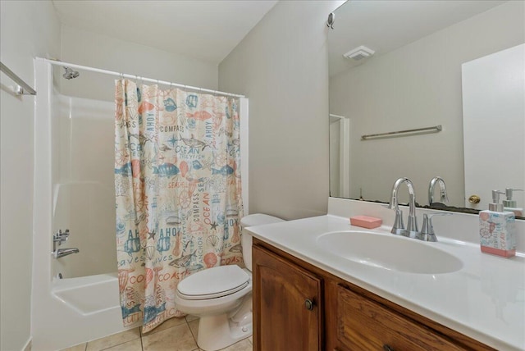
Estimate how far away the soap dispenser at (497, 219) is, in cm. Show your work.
Edge pixels: (495, 190), (498, 256)
Real size ≈ 19.6 cm
Size in pixels = √((498 − 495)² + (256 − 190)²) = 66 px
Focal length ≈ 230 px
Distance = focal length × real size / size in pixels = 230 × 19.6 / 66 = 68.3 cm
